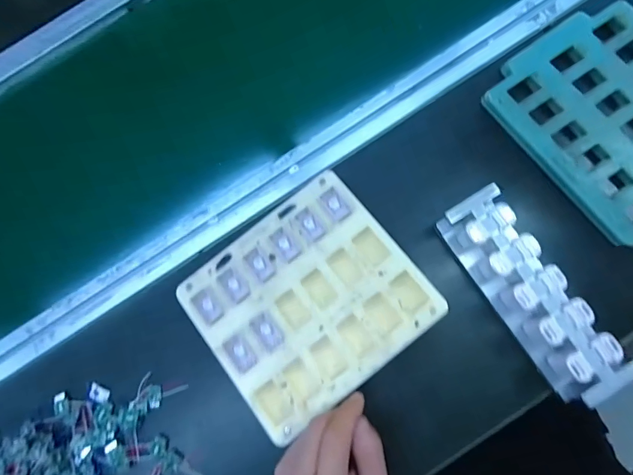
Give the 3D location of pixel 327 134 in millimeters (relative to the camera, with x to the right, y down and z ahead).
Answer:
(12, -115, 423)

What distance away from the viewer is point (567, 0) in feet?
1.350

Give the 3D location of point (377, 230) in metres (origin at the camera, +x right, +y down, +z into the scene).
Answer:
(0.059, -0.007, 0.370)

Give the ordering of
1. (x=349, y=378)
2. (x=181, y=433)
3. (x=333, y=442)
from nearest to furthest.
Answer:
1. (x=333, y=442)
2. (x=349, y=378)
3. (x=181, y=433)

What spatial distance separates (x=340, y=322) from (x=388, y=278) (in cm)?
6.0

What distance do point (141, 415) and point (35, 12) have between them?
0.573 meters

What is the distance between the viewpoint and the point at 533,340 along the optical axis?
0.342m

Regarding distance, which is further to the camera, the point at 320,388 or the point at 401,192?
the point at 401,192

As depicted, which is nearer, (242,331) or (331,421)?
(331,421)

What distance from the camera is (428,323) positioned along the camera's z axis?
345 millimetres

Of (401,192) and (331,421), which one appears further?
(401,192)

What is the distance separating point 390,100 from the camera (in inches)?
16.56

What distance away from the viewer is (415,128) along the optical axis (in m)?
0.428

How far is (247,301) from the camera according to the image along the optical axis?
0.367 m

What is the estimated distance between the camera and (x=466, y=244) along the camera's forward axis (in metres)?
0.369

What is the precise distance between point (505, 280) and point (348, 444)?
203 millimetres

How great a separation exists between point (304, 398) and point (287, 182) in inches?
8.61

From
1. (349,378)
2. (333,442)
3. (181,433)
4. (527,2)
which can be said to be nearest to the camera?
(333,442)

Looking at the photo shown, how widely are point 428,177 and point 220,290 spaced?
0.261 m

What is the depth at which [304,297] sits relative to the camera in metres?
0.363

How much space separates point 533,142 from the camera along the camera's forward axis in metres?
0.380

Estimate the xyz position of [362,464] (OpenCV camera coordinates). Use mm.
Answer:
(35, 174, 292)

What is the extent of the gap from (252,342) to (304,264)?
0.288 ft
